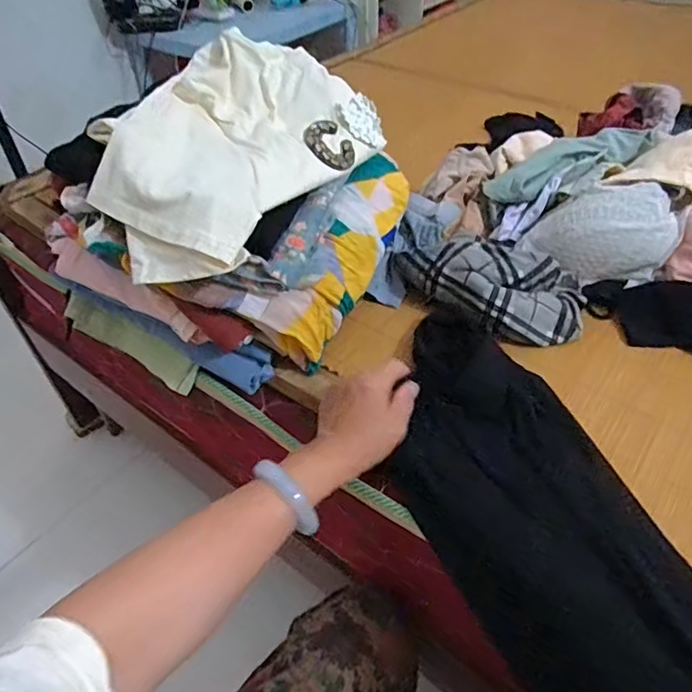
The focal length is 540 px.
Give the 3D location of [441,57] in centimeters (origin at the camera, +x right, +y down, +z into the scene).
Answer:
(27.2, -82.5, 154.8)

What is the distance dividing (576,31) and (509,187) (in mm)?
1267

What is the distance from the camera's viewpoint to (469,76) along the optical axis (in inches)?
60.03

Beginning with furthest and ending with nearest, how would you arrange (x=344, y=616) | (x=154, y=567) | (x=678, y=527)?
(x=344, y=616)
(x=678, y=527)
(x=154, y=567)

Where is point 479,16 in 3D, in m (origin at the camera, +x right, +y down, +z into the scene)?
(0.408, -1.009, 1.655)

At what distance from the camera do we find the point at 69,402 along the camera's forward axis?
1.358 m

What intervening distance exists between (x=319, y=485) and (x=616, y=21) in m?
1.740

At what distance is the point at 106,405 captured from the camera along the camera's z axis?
128.2cm

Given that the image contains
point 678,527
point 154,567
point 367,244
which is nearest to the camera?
point 154,567

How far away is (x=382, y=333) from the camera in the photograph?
0.650 meters

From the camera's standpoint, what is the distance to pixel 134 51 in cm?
213.7

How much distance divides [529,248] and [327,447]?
369 mm

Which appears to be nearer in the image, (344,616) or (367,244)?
(344,616)

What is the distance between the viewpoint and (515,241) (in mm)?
676

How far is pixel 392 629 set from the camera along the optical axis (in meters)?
0.510

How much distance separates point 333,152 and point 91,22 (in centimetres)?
219.2

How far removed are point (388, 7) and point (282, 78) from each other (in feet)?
7.510

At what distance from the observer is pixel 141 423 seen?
1.281m

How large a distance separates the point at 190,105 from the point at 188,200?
0.151m

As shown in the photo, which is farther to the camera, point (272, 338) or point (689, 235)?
point (689, 235)

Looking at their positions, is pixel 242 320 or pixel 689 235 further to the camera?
pixel 689 235

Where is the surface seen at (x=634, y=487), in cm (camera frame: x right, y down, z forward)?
(25.8, 12.7, 48.5)

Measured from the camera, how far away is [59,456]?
149.6 centimetres
